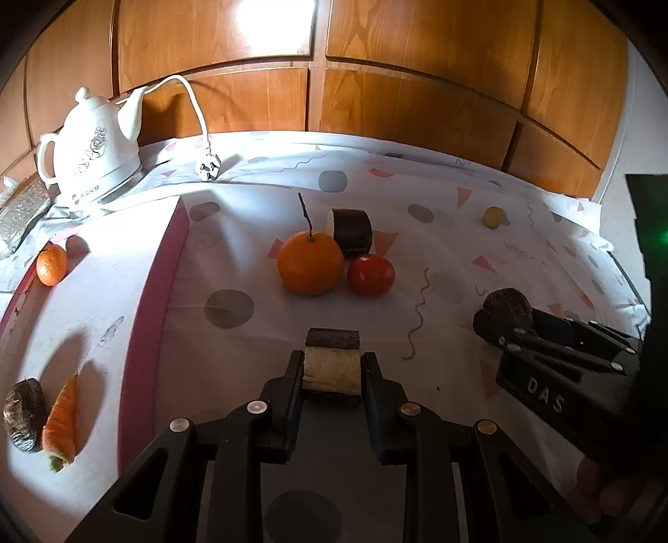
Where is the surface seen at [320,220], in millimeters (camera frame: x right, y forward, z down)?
(-10, 219, -62)

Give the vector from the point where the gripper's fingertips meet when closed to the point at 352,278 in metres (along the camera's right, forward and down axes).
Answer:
(0.013, 0.028, -0.043)

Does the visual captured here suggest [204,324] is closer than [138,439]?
No

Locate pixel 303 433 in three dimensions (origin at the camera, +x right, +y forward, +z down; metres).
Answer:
(-0.013, 0.102, 0.063)

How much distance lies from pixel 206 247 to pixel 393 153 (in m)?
0.334

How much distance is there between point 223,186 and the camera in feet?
0.738

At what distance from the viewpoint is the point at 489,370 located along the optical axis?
0.439 ft

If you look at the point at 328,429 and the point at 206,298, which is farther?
the point at 206,298

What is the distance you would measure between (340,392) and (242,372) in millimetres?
53

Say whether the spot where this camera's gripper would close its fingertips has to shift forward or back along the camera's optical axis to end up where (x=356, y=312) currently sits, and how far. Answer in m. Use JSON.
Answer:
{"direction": "forward", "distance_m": 0.025}

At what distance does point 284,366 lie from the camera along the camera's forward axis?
12.4cm

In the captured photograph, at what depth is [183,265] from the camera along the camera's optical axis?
16.5cm

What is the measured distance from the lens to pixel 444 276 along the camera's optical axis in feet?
0.632

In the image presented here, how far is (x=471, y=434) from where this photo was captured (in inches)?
2.49

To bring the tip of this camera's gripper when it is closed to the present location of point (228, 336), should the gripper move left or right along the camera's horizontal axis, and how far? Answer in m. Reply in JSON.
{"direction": "left", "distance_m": 0.056}

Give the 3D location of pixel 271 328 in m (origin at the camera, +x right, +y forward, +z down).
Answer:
(-0.033, 0.139, 0.021)

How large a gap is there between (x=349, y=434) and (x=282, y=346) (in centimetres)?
5.7

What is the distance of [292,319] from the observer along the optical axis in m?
0.146

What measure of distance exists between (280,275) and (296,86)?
0.344 meters

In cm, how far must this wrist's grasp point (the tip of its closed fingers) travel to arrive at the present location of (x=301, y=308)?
3.7

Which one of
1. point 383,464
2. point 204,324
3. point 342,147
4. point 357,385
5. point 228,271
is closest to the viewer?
point 383,464

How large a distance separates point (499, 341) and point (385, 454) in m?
0.106

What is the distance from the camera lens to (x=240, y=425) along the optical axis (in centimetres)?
6.7

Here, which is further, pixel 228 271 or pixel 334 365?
pixel 228 271

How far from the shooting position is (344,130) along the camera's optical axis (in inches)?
14.24

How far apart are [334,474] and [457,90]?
510 mm

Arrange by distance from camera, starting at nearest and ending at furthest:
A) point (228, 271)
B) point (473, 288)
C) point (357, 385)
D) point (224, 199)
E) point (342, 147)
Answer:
point (357, 385) < point (228, 271) < point (473, 288) < point (224, 199) < point (342, 147)
